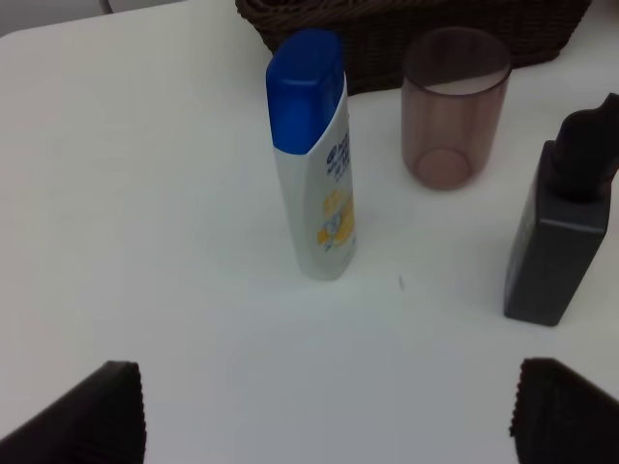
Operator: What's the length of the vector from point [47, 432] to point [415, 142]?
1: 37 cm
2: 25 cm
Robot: 1
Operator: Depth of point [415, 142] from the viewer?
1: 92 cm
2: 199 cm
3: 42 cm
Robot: 3
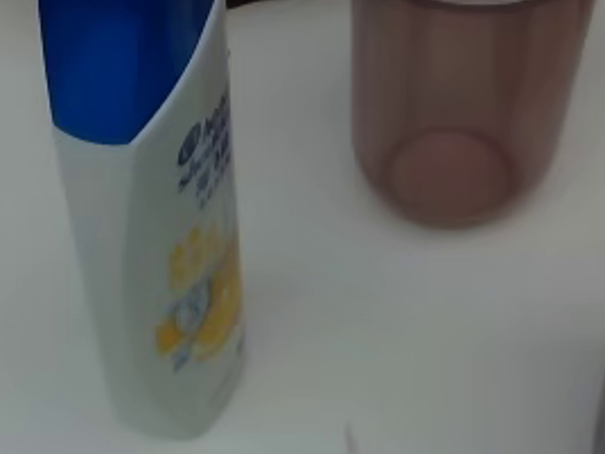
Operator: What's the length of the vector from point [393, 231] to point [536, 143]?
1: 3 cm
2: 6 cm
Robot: 2
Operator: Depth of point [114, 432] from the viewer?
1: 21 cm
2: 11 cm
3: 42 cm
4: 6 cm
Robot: 3
